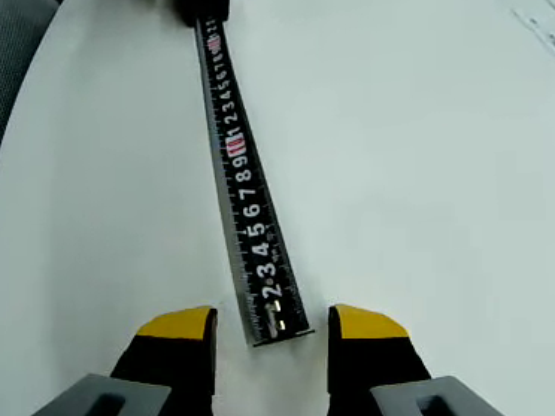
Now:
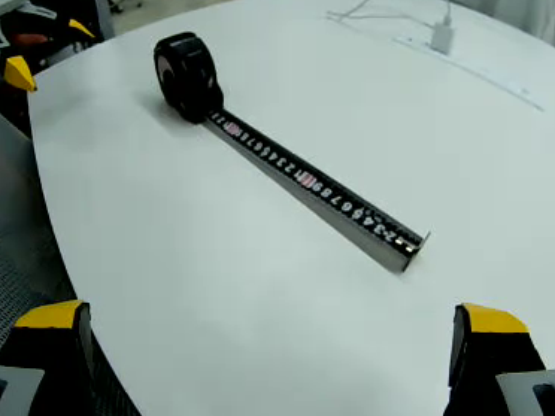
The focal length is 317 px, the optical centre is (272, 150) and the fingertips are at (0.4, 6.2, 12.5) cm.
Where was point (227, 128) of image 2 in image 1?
[209, 41]
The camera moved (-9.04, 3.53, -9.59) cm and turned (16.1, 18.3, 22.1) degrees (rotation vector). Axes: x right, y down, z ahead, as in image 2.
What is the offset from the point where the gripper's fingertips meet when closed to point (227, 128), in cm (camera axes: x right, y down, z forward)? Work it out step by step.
Match in image 1: (209, 41)
Lens distortion: small
Without the rotation = (209, 41) rotated by (-16.1, -18.3, -22.1) degrees = (76, 179)
Parallax in x = 76 - 227 = -151 px
Pixels from centre = 76 - 272 = -196 px
Depth = (focal length * move right - pixels from centre * move ahead) / parallax = (317 * (-9.04) - (-196) * (-9.59)) / (-151) = (-2865.68 - 1879.64) / (-151) = -4745.32 / (-151) = 31.4 cm
Right of the camera = (x - centre x) * depth / focal length = (227 - 272) * 31.4 / 317 = -4.5 cm
Down from the camera = (y - centre y) * depth / focal length = (128 - 150) * 31.4 / 317 = -2.2 cm
Offset = (right, down, depth) - fingertips = (-4.5, -2.2, 31.4) - (0.4, 6.2, 12.5) = (-4.9, -8.4, 18.9) cm
Between the fingers? no
